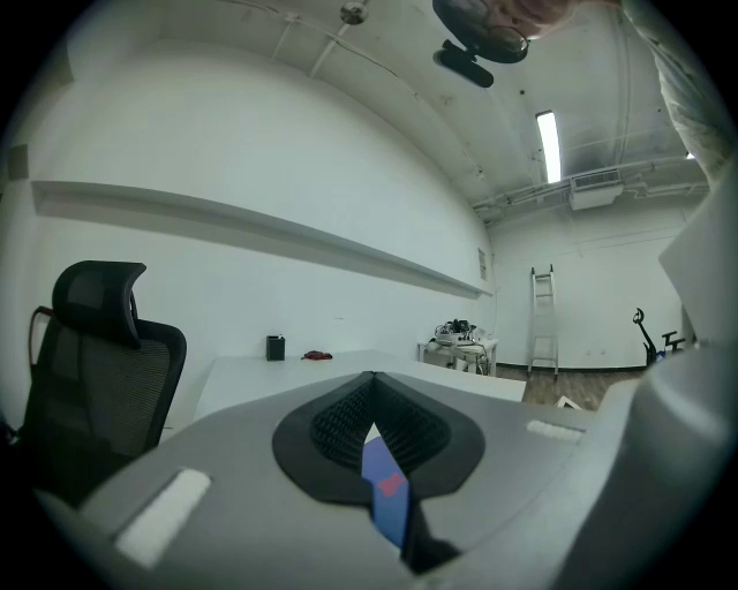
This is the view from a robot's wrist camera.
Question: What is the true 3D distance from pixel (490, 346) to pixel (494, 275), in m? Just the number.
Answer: 5.25

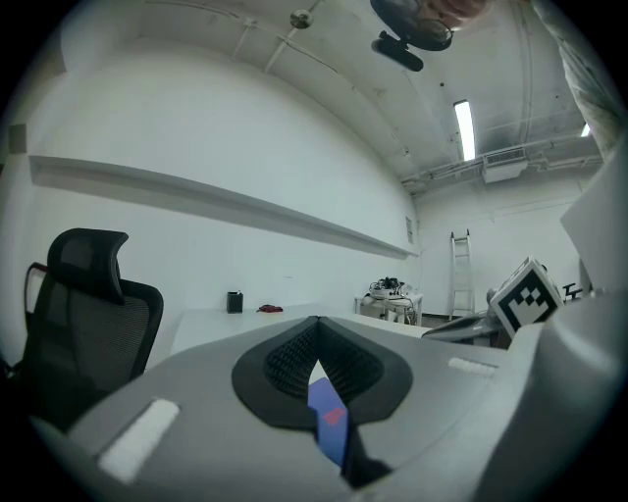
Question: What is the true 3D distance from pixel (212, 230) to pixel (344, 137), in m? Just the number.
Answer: 4.10

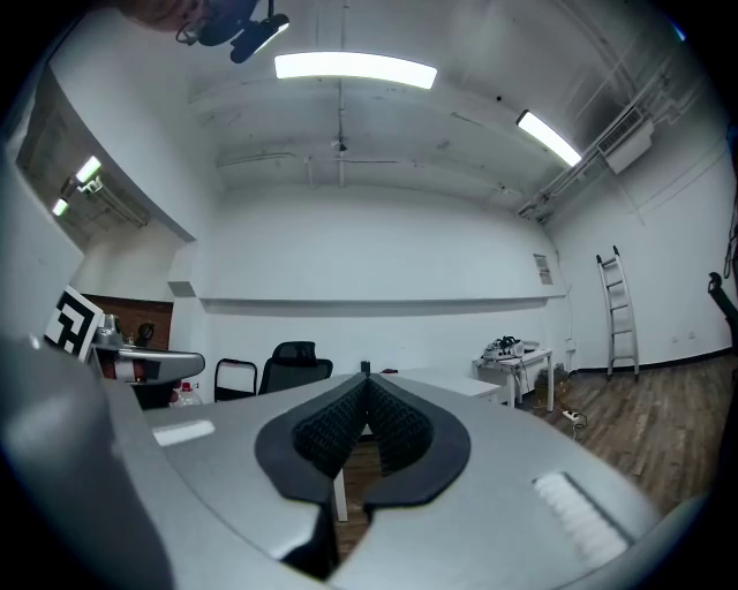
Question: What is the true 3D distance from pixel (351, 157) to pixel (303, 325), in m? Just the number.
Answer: 4.24

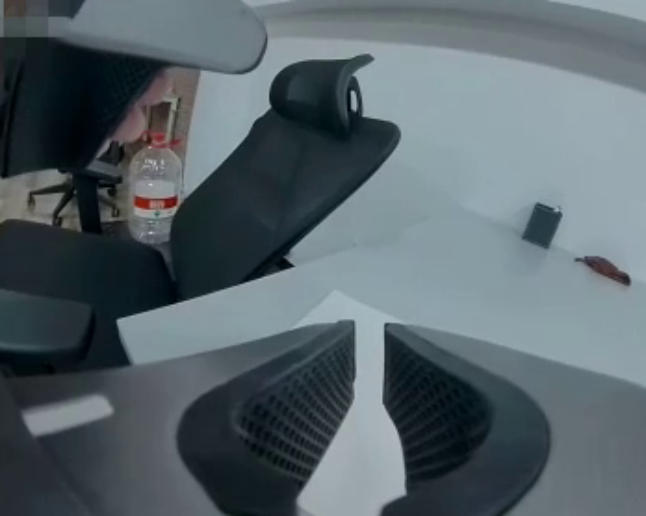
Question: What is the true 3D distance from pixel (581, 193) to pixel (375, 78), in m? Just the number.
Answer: 2.00

